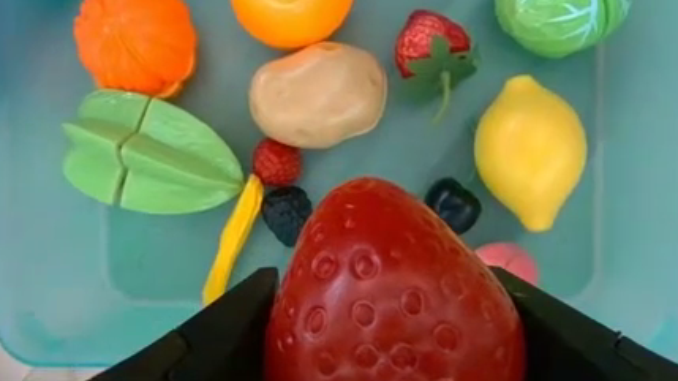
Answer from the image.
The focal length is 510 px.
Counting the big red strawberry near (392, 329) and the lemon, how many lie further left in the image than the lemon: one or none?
one
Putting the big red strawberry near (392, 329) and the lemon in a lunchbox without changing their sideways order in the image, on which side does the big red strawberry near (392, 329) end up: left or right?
left
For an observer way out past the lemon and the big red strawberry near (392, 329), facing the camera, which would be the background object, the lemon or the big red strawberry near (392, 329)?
the big red strawberry
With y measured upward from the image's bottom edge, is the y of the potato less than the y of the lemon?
no
